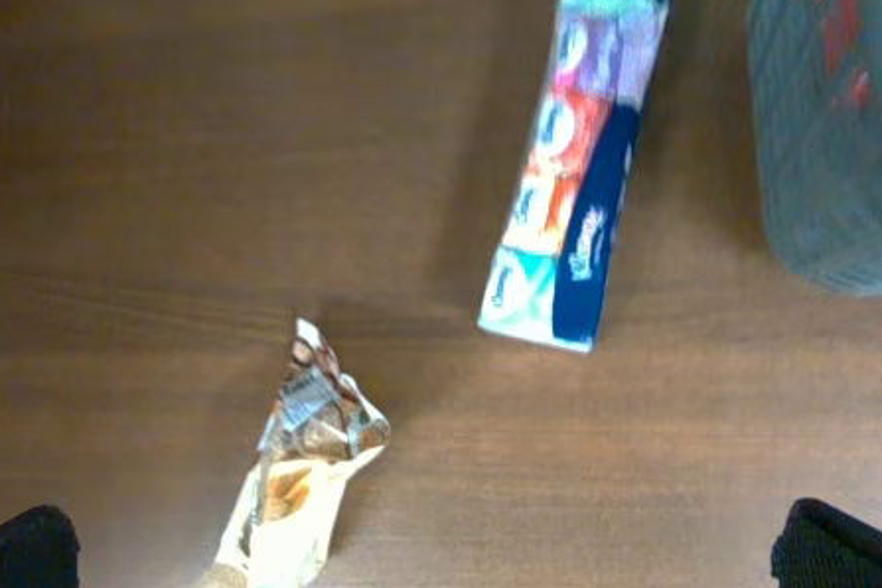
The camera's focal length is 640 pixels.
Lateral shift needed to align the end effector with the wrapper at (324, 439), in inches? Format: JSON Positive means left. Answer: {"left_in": 3.2}
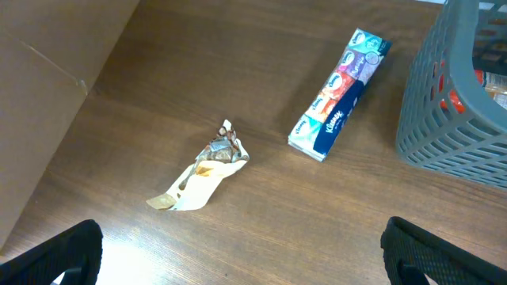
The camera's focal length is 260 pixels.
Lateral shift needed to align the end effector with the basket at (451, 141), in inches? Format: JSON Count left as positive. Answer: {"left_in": -8.9}
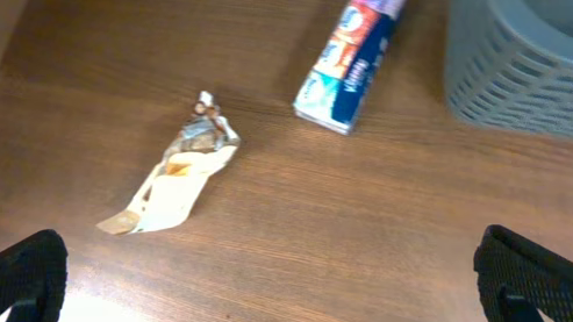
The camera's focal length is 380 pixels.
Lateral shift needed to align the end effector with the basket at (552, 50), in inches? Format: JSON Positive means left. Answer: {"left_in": -6.1}
